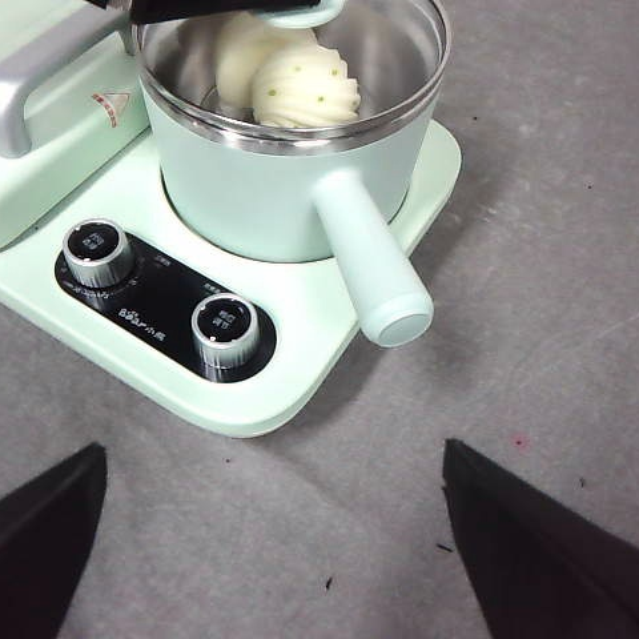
- Before approaching the silver handle at (11,83), how far must I move horizontally and vertically to be lined up? Measure in centimeters. A rough figure will do.
- left: 14 cm / up: 7 cm
- Advance the TCP 30 cm along its approach direction: would it remain short of the silver handle at (11,83)?
- no
